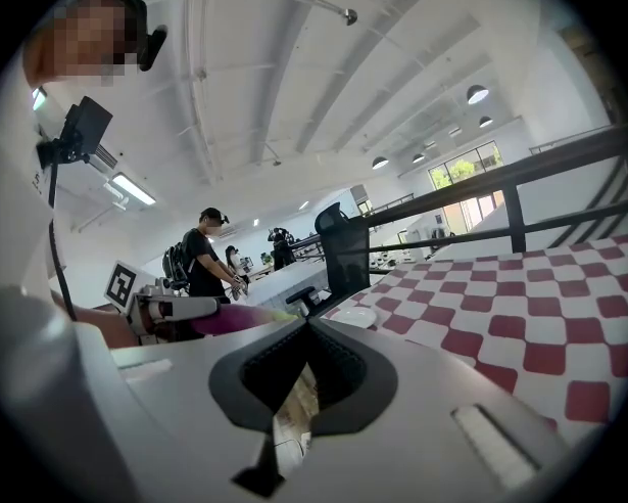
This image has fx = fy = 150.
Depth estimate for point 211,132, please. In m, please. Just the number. 1.936
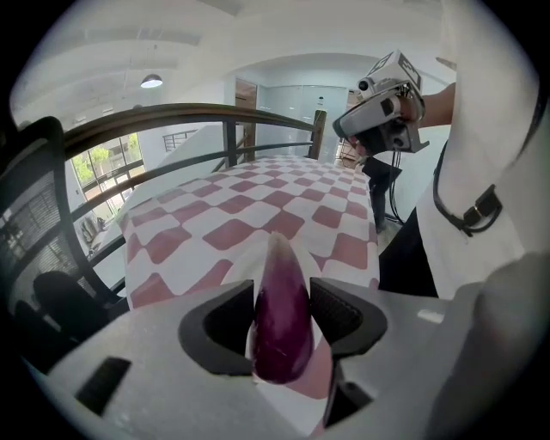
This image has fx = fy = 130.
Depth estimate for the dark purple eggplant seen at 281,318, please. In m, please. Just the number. 0.071
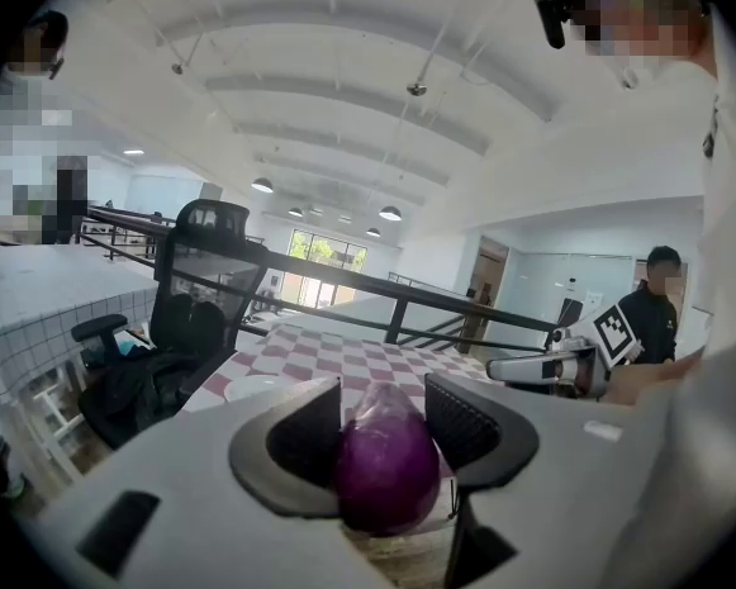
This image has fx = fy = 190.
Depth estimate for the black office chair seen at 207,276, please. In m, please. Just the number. 0.647
